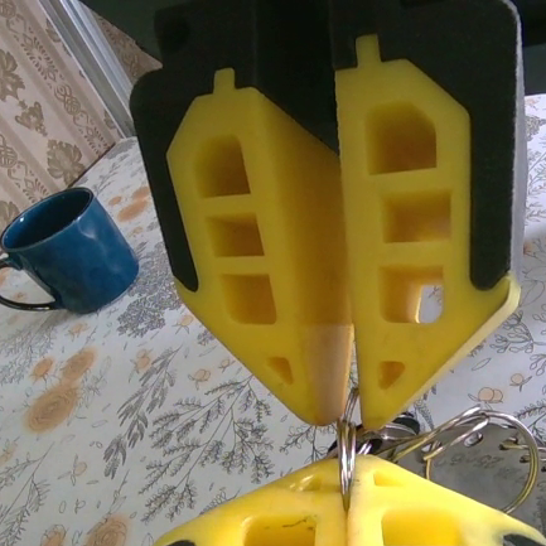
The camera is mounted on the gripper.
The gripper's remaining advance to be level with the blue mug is 12 inches.
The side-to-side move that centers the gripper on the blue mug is 9 inches left.
